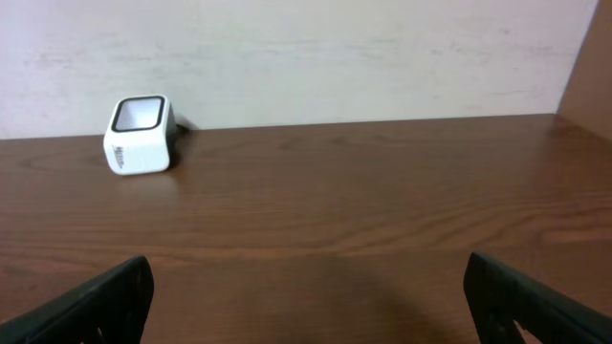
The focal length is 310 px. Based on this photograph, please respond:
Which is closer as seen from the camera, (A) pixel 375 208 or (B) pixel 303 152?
(A) pixel 375 208

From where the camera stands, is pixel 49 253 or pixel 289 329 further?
pixel 49 253

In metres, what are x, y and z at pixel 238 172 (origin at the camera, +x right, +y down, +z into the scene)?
(-0.094, 0.002, 0.452)

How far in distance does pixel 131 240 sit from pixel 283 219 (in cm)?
16.9

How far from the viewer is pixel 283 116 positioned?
0.574m

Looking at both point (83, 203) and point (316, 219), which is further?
point (83, 203)

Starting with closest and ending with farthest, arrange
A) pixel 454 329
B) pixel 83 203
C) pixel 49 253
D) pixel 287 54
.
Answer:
pixel 454 329 < pixel 49 253 < pixel 83 203 < pixel 287 54

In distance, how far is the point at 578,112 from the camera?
52.5 cm

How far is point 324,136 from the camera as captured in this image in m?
0.540

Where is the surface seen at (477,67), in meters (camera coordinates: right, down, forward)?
(0.298, -0.177, 0.527)

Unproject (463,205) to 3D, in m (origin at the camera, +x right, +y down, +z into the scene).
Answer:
(0.188, 0.041, 0.363)

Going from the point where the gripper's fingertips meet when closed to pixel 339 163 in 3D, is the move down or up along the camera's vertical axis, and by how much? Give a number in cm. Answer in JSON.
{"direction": "up", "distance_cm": 4.5}

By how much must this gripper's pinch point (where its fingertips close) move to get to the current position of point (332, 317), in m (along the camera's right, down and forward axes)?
(0.024, 0.085, 0.156)

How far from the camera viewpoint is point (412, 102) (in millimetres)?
559

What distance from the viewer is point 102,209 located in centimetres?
39.1

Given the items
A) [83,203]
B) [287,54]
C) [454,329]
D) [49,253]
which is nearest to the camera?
[454,329]

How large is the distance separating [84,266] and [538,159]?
1.926 ft

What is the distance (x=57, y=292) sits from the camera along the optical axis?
0.286m

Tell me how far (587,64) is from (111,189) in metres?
0.761

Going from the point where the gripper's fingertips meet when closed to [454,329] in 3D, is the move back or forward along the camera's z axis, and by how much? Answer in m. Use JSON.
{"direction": "forward", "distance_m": 0.143}

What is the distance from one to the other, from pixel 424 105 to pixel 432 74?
0.057 meters

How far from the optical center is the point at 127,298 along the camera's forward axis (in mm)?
82

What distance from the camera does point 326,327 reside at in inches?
9.65

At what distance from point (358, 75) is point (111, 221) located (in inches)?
16.86

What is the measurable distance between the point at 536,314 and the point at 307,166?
1.287 feet

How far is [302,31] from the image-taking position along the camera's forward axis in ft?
1.631

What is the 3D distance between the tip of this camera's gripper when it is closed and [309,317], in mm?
180
